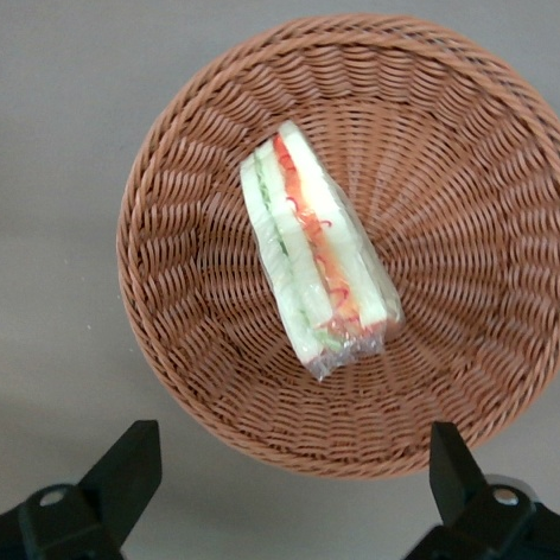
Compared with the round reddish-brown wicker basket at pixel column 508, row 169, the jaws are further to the left in the image.
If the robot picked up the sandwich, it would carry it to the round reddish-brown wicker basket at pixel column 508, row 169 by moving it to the right in the frame.
